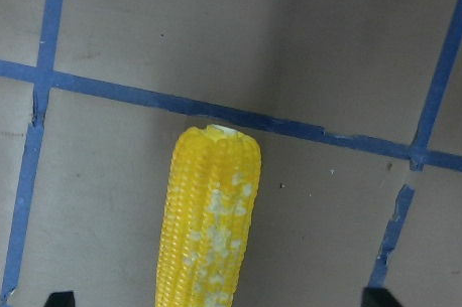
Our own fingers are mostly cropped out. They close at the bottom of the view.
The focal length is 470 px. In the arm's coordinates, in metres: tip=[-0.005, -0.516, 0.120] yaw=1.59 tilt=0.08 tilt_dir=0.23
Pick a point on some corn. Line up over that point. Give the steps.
Corn: pixel (214, 174)
Where the gripper would land: (199, 206)
Offset right in the image ≈ 0.008 m
Offset up in the image ≈ 0.019 m
Image right, in the arm's axes = (cos(yaw), sin(yaw)) = (cos(1.59), sin(1.59)) = (-0.019, 1.000)
Image up, in the arm's axes = (-sin(yaw), cos(yaw)) = (-1.000, -0.019)
Move = offset right × image right + offset up × image up = 0.008 × (-0.019, 1.000) + 0.019 × (-1.000, -0.019) = (-0.019, 0.008) m
Goal = tip + move = (-0.005, -0.516) + (-0.019, 0.008) = (-0.024, -0.508) m
Distance to move = √((-0.019)² + 0.008²) = 0.021 m
Lined up before moving (within 0.02 m)? 0.021 ≥ 0.02, so no
